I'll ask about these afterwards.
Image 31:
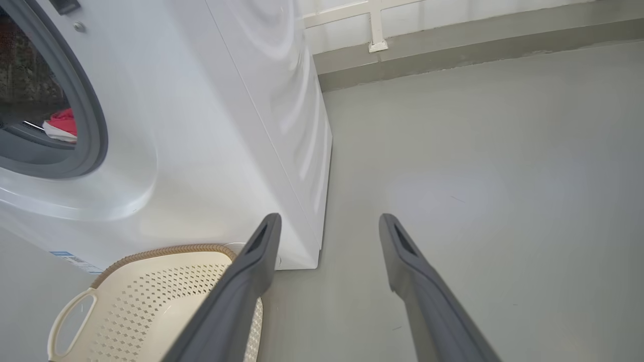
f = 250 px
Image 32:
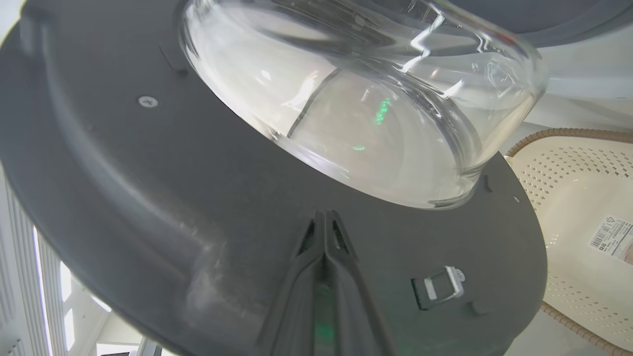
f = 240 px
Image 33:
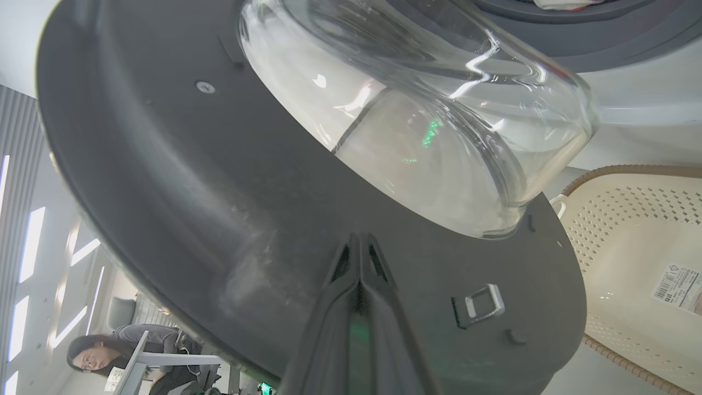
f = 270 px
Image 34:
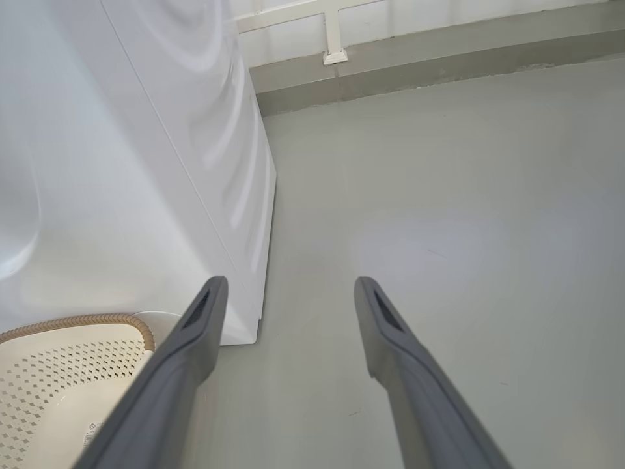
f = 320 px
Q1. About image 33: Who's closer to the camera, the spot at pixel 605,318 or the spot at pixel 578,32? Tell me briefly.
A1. The spot at pixel 578,32 is nearer the lens.

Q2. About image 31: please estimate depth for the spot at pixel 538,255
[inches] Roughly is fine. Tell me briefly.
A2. 15 inches from the camera.

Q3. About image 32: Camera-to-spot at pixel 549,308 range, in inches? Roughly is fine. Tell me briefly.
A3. 12 inches.

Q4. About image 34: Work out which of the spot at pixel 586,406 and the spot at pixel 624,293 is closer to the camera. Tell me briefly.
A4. Going with the spot at pixel 586,406.

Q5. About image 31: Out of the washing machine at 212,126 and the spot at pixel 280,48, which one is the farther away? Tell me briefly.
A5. The farther one is the spot at pixel 280,48.

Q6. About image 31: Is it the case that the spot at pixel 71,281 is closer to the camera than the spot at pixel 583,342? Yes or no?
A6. no

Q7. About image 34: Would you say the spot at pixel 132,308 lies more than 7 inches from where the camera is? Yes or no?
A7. yes

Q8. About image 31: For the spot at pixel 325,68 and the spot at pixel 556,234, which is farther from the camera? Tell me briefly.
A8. The spot at pixel 325,68 is more distant.

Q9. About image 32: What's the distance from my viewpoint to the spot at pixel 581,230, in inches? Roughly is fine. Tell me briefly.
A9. 15 inches from the camera.

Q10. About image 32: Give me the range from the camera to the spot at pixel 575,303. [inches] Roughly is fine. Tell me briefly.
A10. Its depth is about 12 inches.

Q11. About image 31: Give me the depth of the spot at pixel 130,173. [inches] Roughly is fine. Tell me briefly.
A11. Around 12 inches.

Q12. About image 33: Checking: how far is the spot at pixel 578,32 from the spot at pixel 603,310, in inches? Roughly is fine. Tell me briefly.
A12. Looks like 15 inches.

